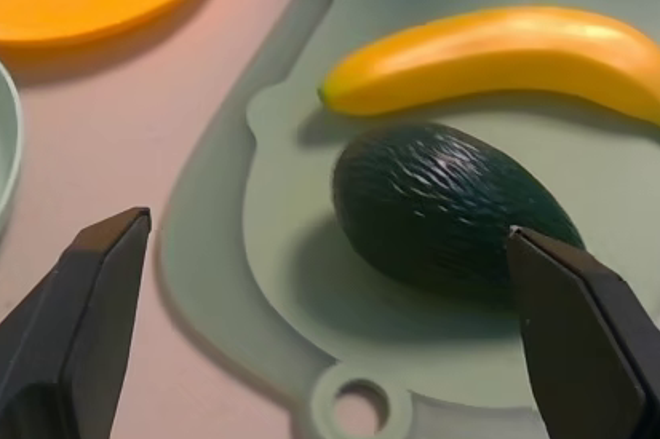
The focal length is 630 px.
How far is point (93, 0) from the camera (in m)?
0.344
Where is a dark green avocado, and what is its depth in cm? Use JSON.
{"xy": [430, 200], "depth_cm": 19.9}
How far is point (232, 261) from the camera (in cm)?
25.4
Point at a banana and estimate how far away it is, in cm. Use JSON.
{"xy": [580, 53], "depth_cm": 26.4}
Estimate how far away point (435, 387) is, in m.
0.216
